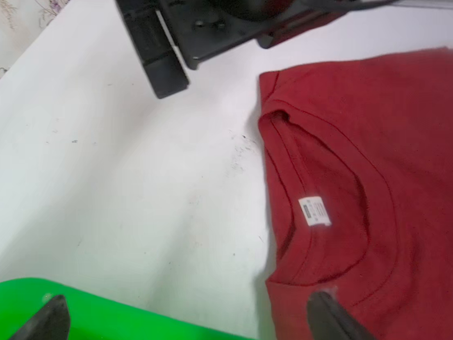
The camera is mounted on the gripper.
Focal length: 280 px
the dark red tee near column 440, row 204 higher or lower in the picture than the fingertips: higher
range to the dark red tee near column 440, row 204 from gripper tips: 9 inches
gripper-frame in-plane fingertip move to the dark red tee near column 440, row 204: right by 8 inches, down by 2 inches
